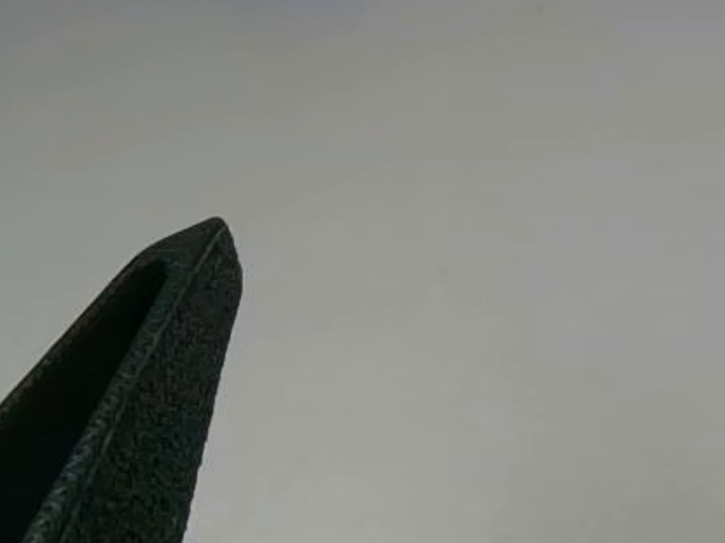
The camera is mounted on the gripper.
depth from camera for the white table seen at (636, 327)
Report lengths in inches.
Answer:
11.5 in.
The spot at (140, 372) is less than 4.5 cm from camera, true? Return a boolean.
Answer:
False
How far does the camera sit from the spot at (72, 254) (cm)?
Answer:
37.1 cm.
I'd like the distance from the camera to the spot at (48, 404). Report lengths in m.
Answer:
0.098 m.
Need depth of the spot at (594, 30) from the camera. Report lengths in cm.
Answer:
41.4 cm.
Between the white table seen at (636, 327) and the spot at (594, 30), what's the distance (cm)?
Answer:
16.2 cm.
